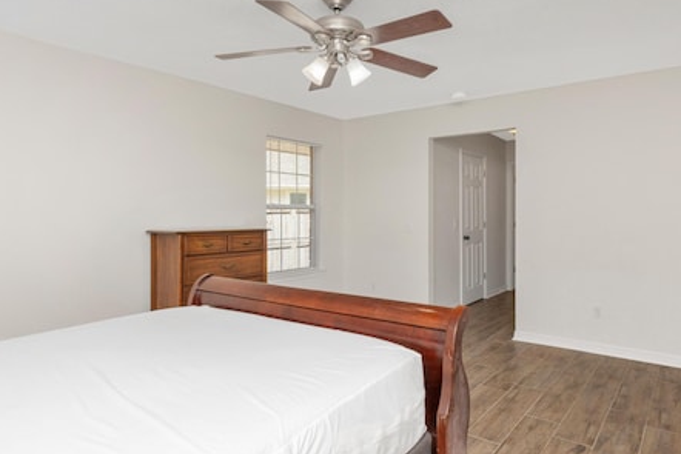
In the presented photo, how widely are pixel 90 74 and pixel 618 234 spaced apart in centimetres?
442

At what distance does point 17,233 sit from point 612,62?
445cm

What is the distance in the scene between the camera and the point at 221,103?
4268mm

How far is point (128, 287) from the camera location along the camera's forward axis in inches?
142

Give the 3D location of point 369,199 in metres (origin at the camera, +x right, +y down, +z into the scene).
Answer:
(0.36, -0.34, 5.50)

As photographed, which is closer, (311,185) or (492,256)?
(311,185)

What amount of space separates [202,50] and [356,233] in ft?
9.72

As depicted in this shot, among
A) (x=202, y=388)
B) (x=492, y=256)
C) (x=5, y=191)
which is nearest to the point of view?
(x=202, y=388)

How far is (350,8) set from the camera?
8.19 feet

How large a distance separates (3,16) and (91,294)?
1.88 m

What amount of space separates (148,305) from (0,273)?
1036 mm

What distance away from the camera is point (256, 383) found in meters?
1.33

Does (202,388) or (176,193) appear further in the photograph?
(176,193)

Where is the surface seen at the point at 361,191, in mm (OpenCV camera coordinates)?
(269, -443, 5557)

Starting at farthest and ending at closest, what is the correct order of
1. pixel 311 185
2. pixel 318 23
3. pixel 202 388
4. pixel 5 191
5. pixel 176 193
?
1. pixel 311 185
2. pixel 176 193
3. pixel 5 191
4. pixel 318 23
5. pixel 202 388

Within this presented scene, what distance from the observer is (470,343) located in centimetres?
420

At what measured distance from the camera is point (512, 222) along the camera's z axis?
7.12m

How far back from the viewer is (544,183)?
163 inches

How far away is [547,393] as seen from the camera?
3042 millimetres

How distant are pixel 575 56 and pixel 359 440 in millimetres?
3210

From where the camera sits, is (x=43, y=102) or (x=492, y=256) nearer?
(x=43, y=102)

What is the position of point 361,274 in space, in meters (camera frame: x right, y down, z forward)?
(0.27, 0.59, 5.56)

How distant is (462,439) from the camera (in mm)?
1711
